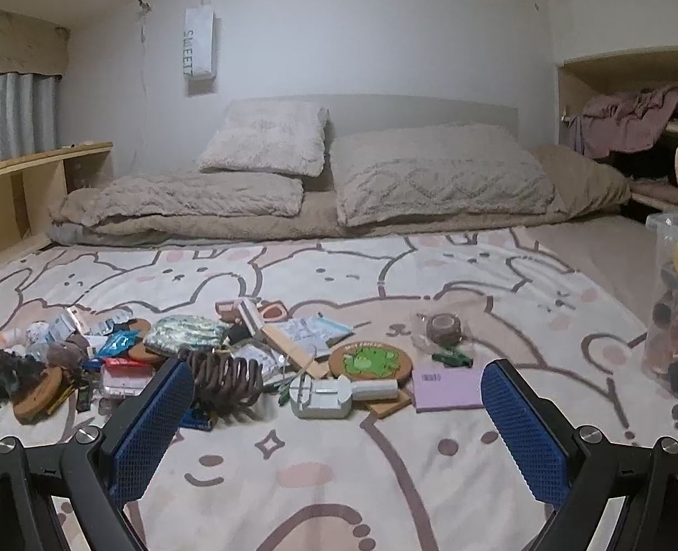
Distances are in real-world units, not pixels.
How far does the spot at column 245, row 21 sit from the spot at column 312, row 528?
1429 mm
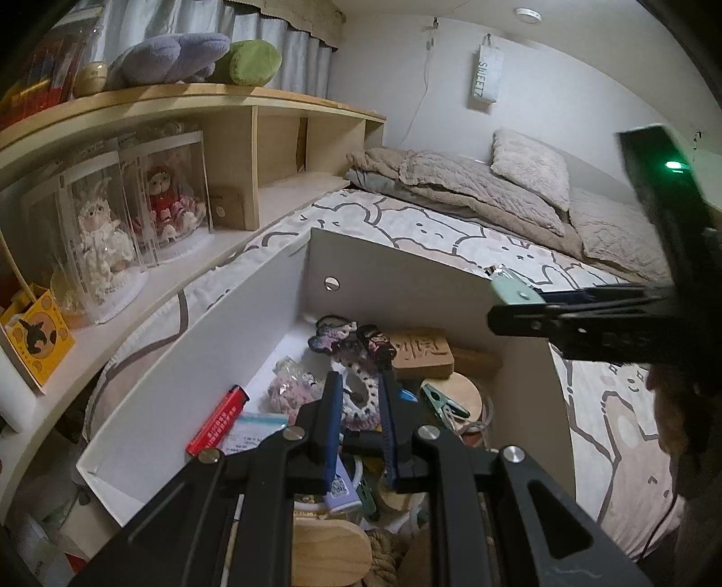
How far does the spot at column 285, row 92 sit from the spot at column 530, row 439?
650 mm
